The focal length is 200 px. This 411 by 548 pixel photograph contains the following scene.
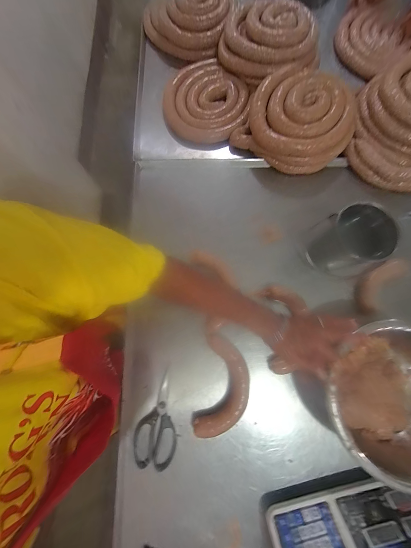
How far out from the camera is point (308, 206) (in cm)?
57.1

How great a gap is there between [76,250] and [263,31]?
0.836 metres

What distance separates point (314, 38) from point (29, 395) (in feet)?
3.364

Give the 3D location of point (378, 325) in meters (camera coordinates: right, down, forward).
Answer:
(0.353, 0.106, 0.409)

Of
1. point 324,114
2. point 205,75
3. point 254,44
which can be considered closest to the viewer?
point 324,114

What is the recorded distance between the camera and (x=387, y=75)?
1.756 feet

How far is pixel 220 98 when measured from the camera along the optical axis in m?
0.652

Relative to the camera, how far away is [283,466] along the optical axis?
0.447 metres

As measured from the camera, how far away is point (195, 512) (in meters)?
0.428

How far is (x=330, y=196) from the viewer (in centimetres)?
57.9

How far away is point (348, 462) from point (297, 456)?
0.108 m

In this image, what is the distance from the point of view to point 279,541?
1.219 feet

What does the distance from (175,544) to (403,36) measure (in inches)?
60.39

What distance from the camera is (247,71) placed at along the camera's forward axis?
2.028ft

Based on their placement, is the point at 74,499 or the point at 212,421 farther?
the point at 74,499

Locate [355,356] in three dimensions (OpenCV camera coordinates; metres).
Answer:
(0.353, 0.193, 0.470)

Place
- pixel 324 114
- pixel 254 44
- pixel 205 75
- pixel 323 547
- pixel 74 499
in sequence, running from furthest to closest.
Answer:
1. pixel 74 499
2. pixel 205 75
3. pixel 254 44
4. pixel 324 114
5. pixel 323 547

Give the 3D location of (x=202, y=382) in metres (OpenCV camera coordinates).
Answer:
(-0.008, 0.264, 0.485)

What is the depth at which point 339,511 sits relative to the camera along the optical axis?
15.27 inches

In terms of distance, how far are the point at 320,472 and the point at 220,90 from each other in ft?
3.515

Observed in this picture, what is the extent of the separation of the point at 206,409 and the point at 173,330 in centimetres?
19.2

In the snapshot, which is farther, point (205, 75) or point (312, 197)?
point (205, 75)

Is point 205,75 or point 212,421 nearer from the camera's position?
point 212,421
